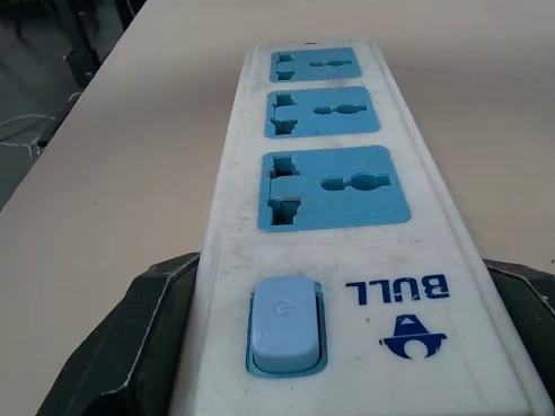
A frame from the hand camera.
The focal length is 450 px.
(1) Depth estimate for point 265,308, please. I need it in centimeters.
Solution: roughly 6.9 centimeters
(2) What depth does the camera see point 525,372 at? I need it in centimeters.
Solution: roughly 6.2 centimeters
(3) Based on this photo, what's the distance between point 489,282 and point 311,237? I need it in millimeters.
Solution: roughly 33 millimeters
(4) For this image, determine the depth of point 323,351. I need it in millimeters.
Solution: roughly 66 millimeters
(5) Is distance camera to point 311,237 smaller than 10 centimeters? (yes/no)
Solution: yes
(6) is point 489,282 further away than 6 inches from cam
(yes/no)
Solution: no
